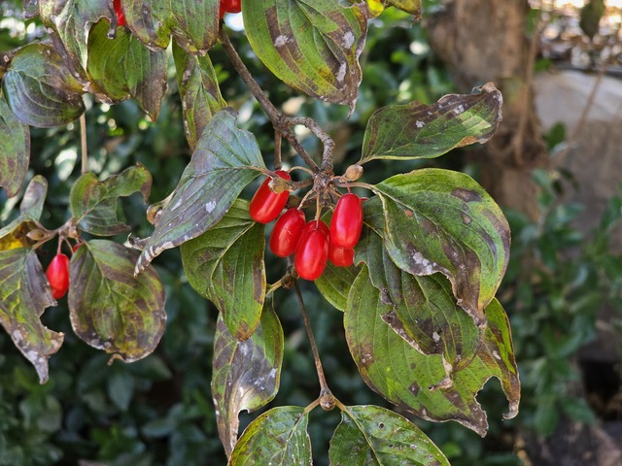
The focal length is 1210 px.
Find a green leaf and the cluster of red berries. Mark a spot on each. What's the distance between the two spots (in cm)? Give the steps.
Green leaf: at (428, 370), depth ~ 32.7 cm
Cluster of red berries: at (311, 232), depth ~ 31.0 cm
Gap in the image plane ~ 4.9 cm
Depth gap = 32.7 - 31.0 = 1.7 cm
Total distance = sqrt(gap in the image plane**2 + depth gap**2) = sqrt(4.9**2 + 1.7**2) = 5.2 cm
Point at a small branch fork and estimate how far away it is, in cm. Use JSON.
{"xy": [281, 118], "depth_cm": 33.4}
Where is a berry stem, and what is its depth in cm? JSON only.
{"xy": [316, 354], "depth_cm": 33.0}
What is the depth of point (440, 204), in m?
0.300
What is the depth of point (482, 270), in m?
0.295
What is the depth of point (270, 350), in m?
0.337
